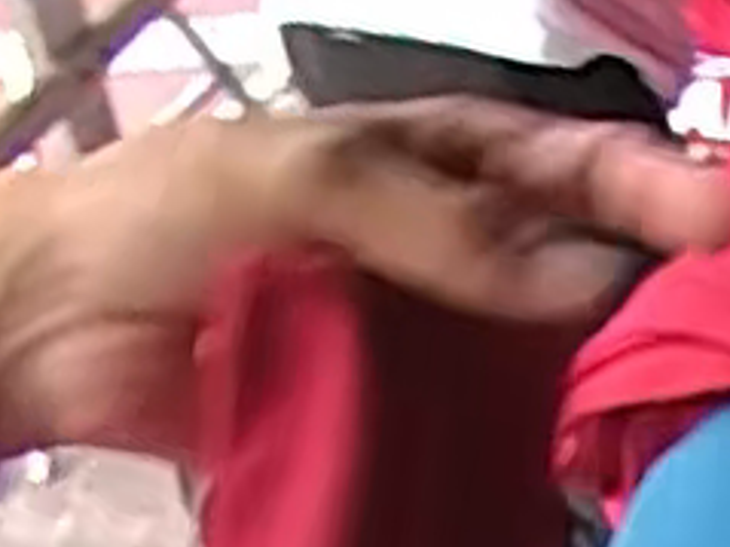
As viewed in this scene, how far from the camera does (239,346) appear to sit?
0.370 metres

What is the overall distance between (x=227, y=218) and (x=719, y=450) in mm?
478

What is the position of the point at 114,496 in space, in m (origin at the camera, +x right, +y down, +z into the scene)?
(-0.271, 0.243, 2.237)

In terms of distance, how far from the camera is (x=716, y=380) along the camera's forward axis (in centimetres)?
82.9

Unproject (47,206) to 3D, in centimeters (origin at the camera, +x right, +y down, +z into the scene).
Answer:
(-6.0, -1.3, 39.7)

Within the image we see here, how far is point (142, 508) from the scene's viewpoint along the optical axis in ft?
7.241

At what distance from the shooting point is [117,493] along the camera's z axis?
2.236 m

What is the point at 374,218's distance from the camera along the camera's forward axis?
0.365m

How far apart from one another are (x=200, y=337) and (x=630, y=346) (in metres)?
0.488

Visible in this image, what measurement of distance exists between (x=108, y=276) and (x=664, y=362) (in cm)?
48.2

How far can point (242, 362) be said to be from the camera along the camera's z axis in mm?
370

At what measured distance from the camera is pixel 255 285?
1.193 feet

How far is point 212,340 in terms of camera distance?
0.374m

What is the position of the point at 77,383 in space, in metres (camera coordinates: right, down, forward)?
(-0.055, 0.021, 0.396)

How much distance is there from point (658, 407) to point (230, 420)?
49.3cm

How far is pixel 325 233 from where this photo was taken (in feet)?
1.208
